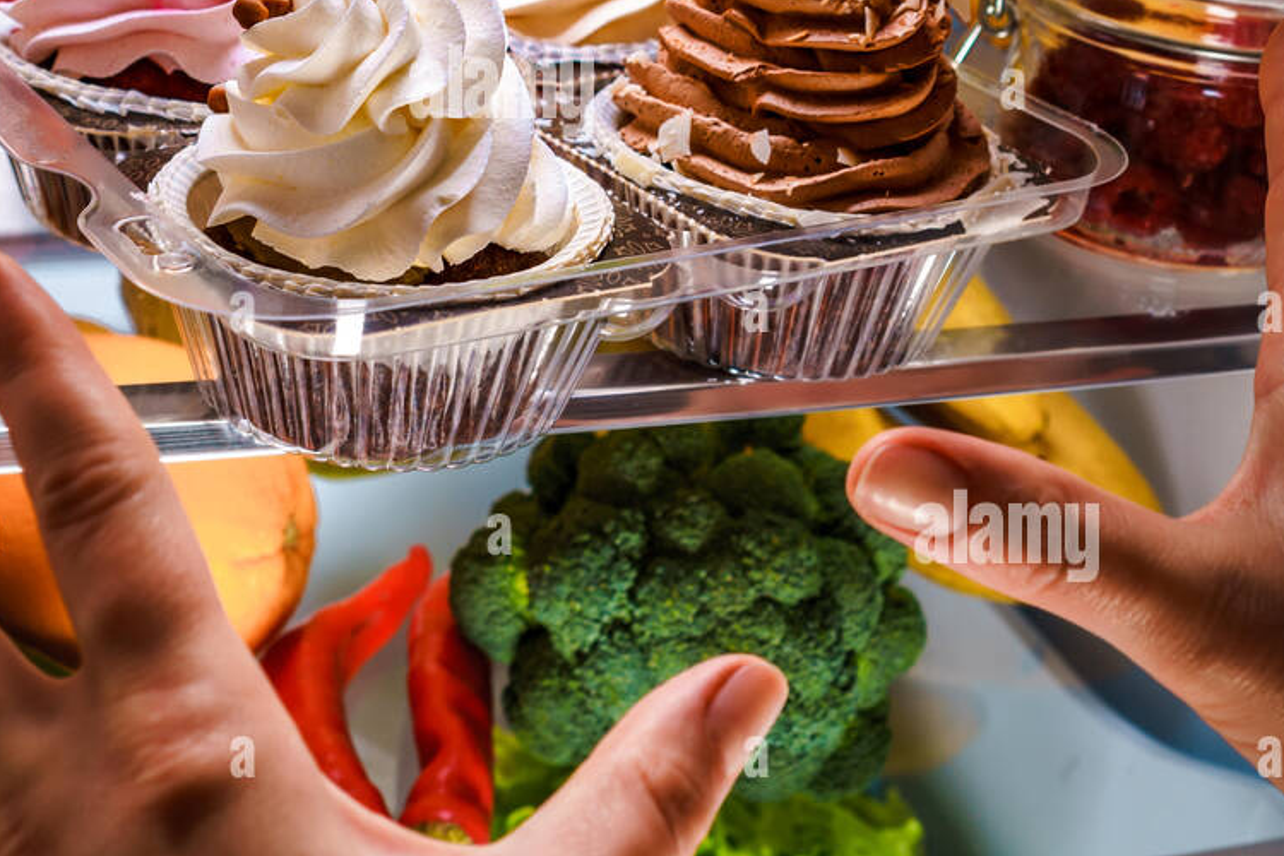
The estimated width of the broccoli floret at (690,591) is 100 mm.
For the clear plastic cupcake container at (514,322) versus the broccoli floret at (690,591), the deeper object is the broccoli floret.
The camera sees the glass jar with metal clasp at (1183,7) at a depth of 568 mm.
